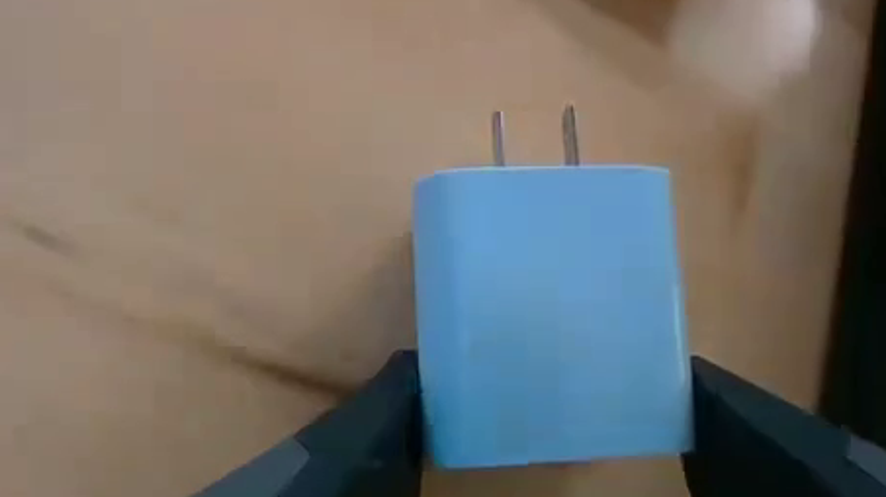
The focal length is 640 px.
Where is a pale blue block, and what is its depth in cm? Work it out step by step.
Location: (546, 257)
Edges: (544, 168), (559, 460)
Span in the image = sqrt((559 - 544)^2 + (460 - 168)^2) = 292 px
True span: about 4.0 cm
Distance from the camera = focal length * true span / span in the image = 640 * 4.0 / 292 = 8.8 cm
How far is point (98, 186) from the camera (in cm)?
9.4
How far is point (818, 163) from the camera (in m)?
0.152
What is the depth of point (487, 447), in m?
0.083
